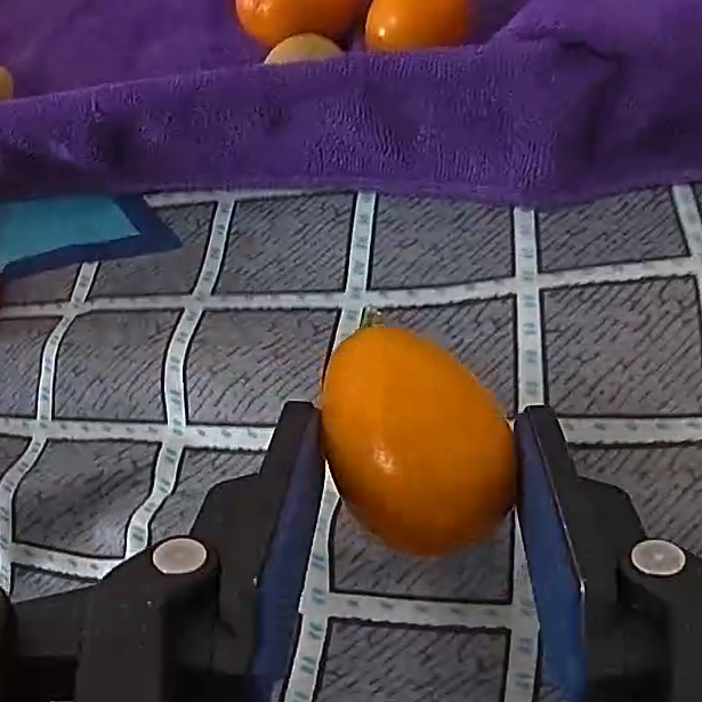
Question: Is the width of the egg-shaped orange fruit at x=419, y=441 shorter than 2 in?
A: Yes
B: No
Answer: A

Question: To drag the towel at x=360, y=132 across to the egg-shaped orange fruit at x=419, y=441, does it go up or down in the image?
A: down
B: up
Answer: A

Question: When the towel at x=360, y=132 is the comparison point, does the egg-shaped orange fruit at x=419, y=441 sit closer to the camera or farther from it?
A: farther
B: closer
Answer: B

